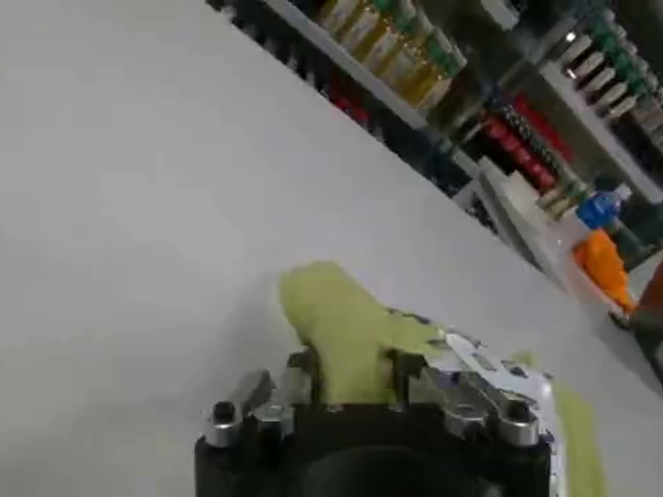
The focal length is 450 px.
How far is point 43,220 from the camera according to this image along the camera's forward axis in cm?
18.1

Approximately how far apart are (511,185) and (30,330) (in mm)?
1244

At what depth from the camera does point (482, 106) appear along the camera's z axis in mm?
1239

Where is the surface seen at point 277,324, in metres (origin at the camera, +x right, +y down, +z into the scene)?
(-0.029, 0.040, 0.236)

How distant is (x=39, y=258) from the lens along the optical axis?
0.555 feet

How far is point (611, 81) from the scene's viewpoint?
140.1 cm

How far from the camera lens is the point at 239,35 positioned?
496 millimetres

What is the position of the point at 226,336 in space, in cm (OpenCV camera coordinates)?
(-4.9, 4.1, 20.7)

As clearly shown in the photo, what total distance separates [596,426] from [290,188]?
1.379ft

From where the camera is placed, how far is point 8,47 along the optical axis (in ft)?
0.76

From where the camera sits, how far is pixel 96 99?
25.4 cm

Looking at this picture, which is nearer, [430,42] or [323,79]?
[430,42]

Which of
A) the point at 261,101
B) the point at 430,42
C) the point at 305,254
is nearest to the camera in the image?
the point at 305,254

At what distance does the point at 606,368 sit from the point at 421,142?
0.86m

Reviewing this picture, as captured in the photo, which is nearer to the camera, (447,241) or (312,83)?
(447,241)

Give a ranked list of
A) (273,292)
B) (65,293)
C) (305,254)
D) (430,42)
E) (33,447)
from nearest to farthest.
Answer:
(33,447), (65,293), (273,292), (305,254), (430,42)

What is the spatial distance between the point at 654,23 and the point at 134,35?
173.2cm

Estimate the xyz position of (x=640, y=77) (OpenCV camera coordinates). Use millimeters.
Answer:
(975, -538, 1402)

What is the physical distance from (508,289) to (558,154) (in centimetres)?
117.5

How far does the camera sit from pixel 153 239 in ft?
0.71

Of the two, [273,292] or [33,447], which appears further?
[273,292]

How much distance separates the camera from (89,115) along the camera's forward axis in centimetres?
24.2

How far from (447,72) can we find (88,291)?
1309 mm
